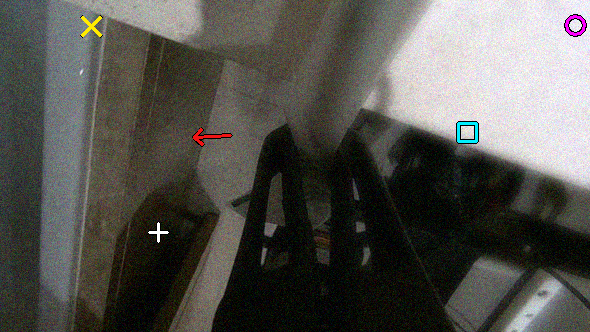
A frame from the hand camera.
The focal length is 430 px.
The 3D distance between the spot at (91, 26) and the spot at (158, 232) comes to 59.7cm.
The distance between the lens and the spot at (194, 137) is 111.2cm.
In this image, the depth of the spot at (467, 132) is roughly 31.2cm.
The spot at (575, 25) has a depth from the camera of 27.2cm.
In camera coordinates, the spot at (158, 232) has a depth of 102.4cm.
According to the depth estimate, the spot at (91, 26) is 53.9cm from the camera.
